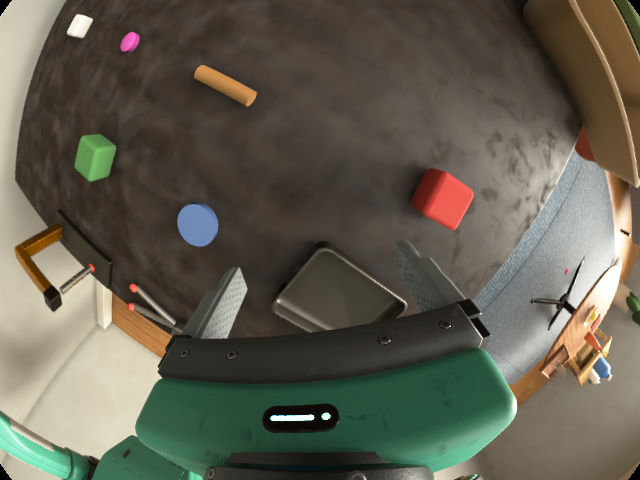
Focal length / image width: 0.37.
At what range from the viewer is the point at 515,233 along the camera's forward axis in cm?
24.2

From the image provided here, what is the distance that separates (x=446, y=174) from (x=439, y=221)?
0.044m

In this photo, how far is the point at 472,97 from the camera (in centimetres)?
18.1

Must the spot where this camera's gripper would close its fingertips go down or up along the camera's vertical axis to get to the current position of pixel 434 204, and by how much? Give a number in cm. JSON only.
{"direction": "up", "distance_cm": 5.1}

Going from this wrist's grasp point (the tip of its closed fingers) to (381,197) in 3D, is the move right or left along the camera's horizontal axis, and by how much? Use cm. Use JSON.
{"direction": "right", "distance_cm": 6.3}

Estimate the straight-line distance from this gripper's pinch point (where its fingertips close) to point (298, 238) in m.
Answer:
0.083

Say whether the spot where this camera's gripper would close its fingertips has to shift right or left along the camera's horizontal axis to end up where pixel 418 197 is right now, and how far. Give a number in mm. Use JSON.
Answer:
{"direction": "right", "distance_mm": 96}

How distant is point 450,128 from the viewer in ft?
0.645

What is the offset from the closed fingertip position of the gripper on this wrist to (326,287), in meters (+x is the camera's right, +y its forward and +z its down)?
(0.009, 0.098, 0.034)

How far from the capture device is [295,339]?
0.240 feet

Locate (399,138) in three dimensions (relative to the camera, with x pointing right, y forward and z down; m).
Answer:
(0.076, 0.203, -0.097)

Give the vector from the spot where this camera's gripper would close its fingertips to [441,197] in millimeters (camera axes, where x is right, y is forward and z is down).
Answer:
(109, 23, -57)

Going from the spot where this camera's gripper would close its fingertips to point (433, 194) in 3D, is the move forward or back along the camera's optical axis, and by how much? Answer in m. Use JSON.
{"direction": "forward", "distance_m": 0.024}

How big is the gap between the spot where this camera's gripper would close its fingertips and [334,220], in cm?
8.3

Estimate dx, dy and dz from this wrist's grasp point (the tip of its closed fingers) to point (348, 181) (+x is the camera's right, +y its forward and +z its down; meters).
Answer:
(0.029, 0.056, -0.075)

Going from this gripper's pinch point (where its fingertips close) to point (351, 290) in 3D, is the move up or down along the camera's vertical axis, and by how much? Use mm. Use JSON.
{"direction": "down", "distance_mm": 39}

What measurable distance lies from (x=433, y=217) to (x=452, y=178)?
0.040 m

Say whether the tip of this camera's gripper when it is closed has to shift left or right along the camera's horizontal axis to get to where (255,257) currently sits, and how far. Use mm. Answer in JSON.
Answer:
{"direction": "left", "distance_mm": 69}

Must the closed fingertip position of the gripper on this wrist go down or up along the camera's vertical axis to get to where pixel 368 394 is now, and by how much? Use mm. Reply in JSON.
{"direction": "down", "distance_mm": 19}

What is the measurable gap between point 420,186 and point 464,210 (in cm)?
4.9
